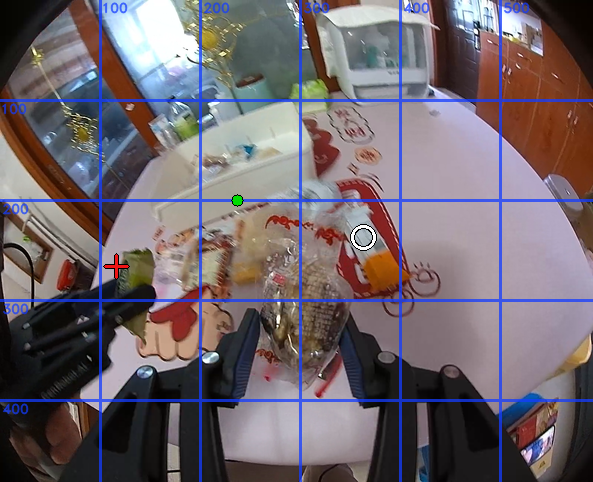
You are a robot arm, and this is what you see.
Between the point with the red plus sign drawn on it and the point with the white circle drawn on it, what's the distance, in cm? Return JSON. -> {"result_cm": 55.9}
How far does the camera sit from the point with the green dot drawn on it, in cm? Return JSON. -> {"result_cm": 36.9}
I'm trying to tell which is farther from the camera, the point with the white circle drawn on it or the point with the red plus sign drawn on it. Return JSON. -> {"result": "point with the red plus sign drawn on it"}
